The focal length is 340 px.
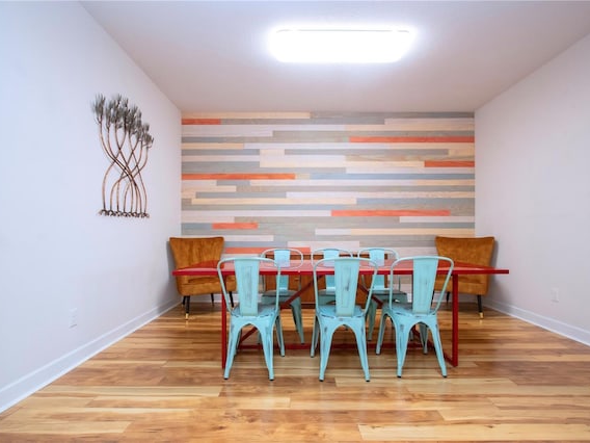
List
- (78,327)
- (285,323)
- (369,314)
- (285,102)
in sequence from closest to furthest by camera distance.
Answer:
(78,327) < (369,314) < (285,323) < (285,102)

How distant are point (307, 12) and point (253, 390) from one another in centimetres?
274

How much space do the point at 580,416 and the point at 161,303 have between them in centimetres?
397

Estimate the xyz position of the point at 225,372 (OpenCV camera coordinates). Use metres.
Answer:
(-0.47, 1.03, 2.34)

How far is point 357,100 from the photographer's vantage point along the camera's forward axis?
4.42 m

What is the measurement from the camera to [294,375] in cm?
238

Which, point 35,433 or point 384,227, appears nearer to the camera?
point 35,433

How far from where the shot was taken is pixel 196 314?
422 centimetres

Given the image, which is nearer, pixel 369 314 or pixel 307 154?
pixel 369 314

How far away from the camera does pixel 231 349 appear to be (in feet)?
7.74

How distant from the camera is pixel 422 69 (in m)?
3.54

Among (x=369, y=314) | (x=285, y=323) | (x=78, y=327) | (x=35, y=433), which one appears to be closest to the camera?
(x=35, y=433)

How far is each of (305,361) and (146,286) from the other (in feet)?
6.92

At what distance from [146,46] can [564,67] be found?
395cm

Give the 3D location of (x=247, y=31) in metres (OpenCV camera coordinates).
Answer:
(-0.40, -1.59, 2.88)

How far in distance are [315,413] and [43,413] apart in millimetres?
1506

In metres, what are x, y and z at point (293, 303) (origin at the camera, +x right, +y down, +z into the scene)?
(-0.01, 0.72, 3.05)

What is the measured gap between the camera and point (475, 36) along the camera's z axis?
2.94 m

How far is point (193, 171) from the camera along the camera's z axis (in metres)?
4.91

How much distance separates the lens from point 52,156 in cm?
235

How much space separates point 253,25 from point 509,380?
3236mm

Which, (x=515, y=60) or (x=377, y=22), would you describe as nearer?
(x=377, y=22)

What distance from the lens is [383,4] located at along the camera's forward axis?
8.37 ft
